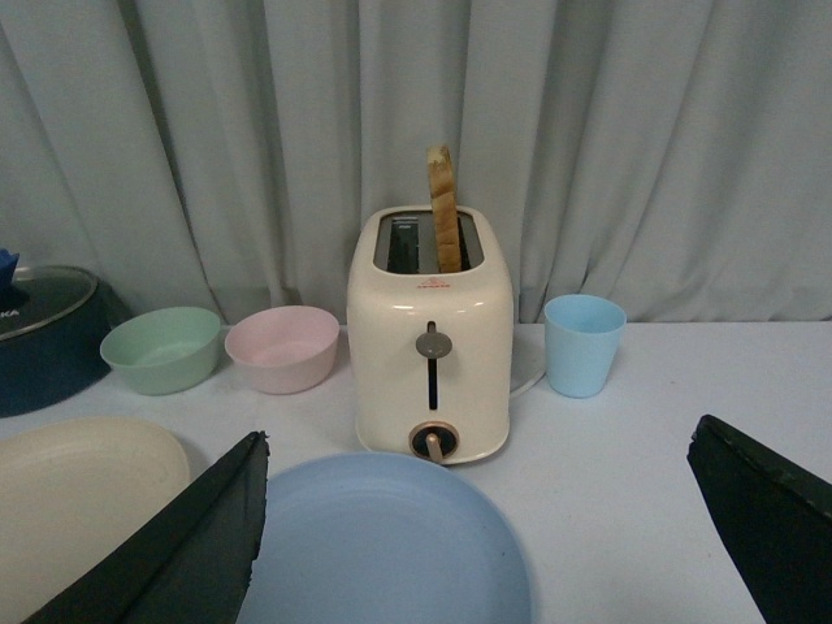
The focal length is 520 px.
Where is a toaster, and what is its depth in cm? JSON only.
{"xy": [429, 332], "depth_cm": 35.2}
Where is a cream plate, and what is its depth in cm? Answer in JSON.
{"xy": [82, 480], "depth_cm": 42.2}
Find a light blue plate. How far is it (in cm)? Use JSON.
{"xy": [380, 538], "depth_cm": 36.8}
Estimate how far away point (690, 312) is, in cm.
61.6
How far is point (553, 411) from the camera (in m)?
0.49
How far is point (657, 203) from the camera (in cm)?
52.9
